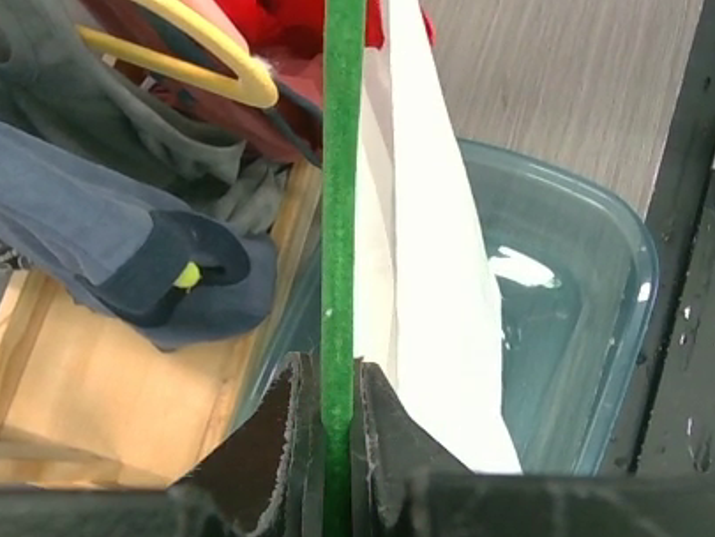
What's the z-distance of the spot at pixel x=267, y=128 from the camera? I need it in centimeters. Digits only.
45.6

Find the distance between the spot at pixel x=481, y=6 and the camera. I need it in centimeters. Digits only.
69.2

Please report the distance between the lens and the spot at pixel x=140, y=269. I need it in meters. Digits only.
0.228

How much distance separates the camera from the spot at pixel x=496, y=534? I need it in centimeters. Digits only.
3.3

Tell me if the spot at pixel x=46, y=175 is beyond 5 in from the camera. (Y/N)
Y.

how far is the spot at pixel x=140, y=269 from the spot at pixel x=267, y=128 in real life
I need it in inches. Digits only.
9.7

